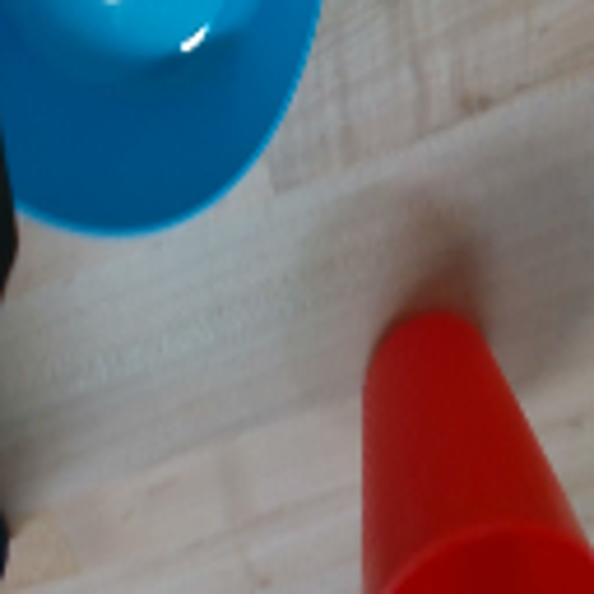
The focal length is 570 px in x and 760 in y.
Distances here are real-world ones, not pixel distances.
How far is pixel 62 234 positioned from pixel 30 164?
0.04m

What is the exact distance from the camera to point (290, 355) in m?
0.21

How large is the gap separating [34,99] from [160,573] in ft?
0.51

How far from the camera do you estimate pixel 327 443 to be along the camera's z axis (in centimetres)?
22.1

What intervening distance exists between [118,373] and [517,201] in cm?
14.4

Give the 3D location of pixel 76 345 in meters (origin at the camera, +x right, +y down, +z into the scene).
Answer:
(-0.077, 0.013, 0.201)

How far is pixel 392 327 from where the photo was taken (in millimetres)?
204

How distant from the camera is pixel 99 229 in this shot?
5.69 inches

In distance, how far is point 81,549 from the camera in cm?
24.0

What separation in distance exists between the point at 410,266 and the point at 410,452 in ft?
0.18

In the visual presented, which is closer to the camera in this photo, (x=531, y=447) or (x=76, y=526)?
(x=531, y=447)

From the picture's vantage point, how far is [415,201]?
18.8 cm

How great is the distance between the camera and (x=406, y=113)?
0.18m

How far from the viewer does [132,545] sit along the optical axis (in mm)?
240

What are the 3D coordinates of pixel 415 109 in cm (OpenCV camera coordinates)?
(3.6, -4.3, 17.8)

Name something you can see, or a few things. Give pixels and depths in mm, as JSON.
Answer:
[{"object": "blue bowl", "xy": [141, 104], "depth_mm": 164}, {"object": "red cup", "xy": [466, 452], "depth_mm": 150}]

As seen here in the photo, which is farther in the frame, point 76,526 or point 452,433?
point 76,526

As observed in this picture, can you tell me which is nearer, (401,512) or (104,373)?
(401,512)
